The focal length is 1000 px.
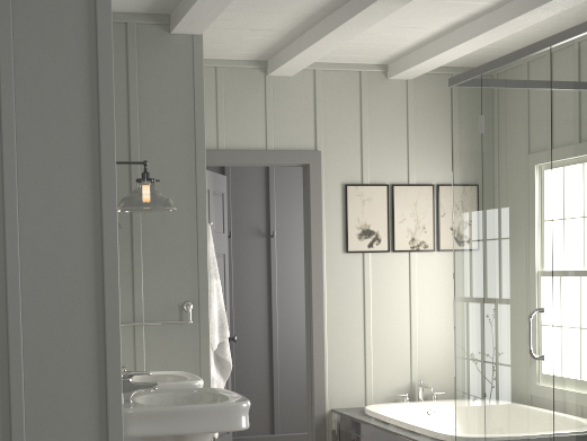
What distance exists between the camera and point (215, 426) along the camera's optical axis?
3752 millimetres

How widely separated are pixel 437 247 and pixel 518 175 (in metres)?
2.45

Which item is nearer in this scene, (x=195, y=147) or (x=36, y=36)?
(x=36, y=36)

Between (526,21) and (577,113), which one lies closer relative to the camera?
(577,113)

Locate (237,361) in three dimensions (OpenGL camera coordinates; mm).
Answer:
(-447, -1118, -7842)

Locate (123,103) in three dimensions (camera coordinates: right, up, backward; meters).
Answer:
(-0.91, 0.62, -5.33)

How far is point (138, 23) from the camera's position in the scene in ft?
17.6

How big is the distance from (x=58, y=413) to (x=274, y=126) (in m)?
3.56

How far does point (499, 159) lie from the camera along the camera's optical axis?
4.74m

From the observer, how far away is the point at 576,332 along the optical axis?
4.14 m

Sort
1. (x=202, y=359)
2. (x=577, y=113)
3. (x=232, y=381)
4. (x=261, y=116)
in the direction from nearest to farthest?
(x=577, y=113) < (x=202, y=359) < (x=261, y=116) < (x=232, y=381)

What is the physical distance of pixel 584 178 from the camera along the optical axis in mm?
4114

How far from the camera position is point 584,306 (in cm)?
409

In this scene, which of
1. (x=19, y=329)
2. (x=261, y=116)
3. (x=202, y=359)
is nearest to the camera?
(x=19, y=329)

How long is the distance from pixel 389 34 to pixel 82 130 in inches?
117

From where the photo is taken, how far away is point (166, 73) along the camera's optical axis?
5.41 m

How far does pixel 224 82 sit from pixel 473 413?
2.81 metres

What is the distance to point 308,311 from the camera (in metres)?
6.71

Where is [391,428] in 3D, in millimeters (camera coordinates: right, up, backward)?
(579, -1226, -5857)

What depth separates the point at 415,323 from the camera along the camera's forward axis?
22.6 feet

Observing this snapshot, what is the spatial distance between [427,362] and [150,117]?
2.76m

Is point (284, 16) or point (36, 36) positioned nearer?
point (36, 36)

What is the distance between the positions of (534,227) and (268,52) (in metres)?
2.56
